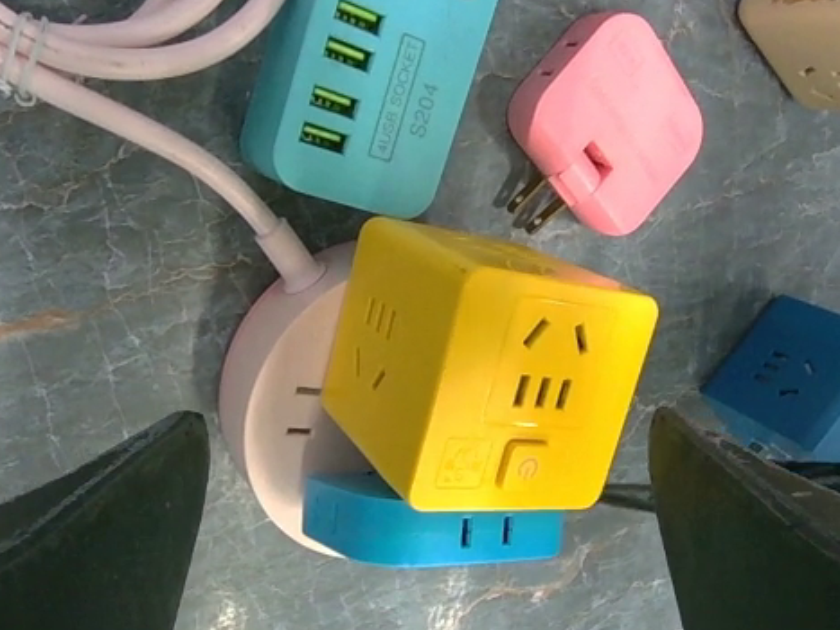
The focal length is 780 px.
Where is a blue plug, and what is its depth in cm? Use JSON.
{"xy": [434, 533], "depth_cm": 18.8}
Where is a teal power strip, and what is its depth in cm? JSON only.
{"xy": [389, 38], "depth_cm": 19.8}
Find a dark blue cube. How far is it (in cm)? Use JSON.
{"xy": [812, 378], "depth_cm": 31.3}
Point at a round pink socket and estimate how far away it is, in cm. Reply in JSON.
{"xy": [268, 405], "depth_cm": 21.8}
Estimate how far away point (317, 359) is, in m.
0.220
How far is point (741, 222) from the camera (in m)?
0.324
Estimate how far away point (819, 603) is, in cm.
8.3
